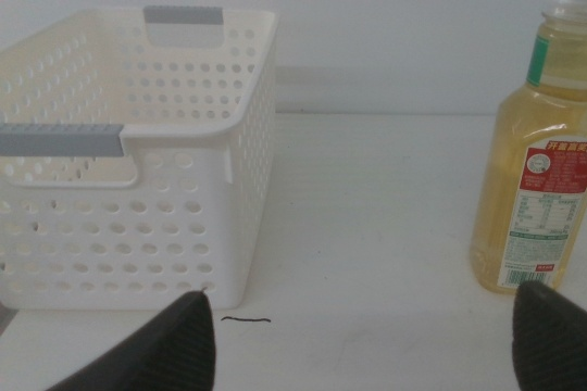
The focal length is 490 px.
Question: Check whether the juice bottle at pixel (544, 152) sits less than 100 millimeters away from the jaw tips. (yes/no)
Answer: no

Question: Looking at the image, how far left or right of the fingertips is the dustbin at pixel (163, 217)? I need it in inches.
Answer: left by 4.2 inches

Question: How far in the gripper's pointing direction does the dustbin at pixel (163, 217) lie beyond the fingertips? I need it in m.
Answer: 0.154 meters

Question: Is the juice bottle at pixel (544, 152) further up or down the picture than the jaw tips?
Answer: up

